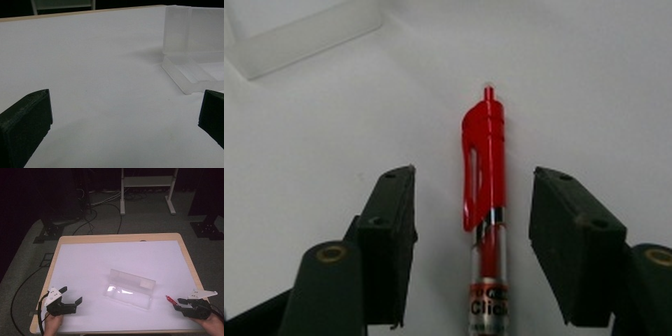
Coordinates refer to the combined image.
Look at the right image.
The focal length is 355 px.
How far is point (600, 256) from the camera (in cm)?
6.9
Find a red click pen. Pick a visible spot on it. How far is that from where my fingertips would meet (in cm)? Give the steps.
Where the fingertips would meet: at (465, 195), depth ≈ 11.2 cm
Red click pen: at (483, 168), depth ≈ 12.6 cm
Ahead = object depth − fingertip depth = 12.6 − 11.2 = 1.4 cm
Right of the fingertips ≈ 0.7 cm
Down from the fingertips ≈ -0.8 cm
Total distance = √(ahead² + right² + down²) = √(1.4² + 0.7² + (-0.8)²) = 1.8 cm
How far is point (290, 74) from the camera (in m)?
0.162
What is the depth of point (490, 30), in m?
0.166
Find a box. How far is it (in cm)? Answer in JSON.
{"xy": [296, 22], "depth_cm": 14.8}
